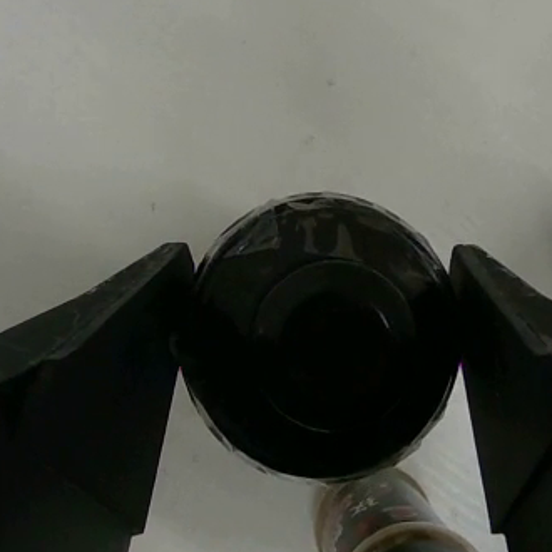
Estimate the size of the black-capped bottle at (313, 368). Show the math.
Actual size ≈ 5.3 cm
Edges: (282, 474), (363, 202)
Size in pixels = √((363 − 282)² + (474 − 202)²) = 284 px
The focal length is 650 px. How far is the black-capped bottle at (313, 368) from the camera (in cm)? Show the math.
Distance from the camera = focal length × actual size / size in pixels = 650 × 5.3 / 284 = 12.1 cm
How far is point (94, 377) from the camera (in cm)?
9.3
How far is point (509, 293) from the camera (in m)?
0.108
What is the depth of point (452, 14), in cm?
26.5
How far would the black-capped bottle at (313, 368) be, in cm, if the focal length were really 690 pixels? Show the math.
Distance from the camera = focal length × actual size / size in pixels = 690 × 5.3 / 284 = 12.9 cm
